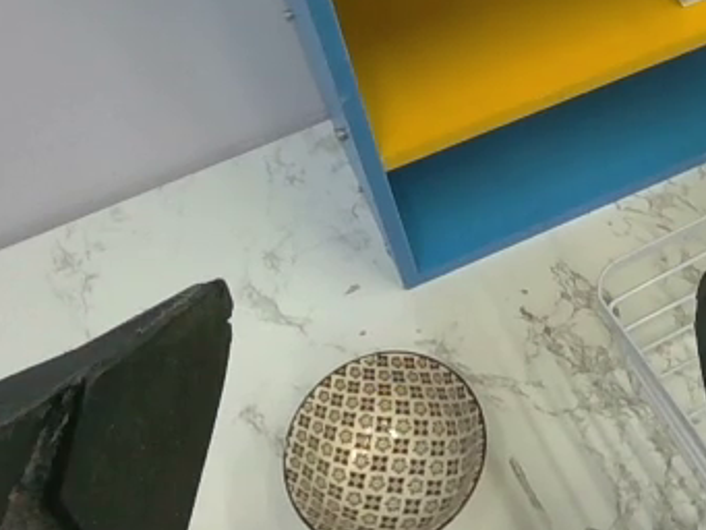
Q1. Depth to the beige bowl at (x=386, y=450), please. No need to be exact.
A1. Depth: 522 millimetres.

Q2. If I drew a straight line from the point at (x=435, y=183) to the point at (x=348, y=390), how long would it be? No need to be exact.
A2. About 191 millimetres apart.

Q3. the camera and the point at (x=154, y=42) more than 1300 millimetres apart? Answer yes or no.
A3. No.

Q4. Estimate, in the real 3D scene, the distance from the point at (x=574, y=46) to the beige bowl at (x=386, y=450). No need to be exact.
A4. About 280 millimetres.

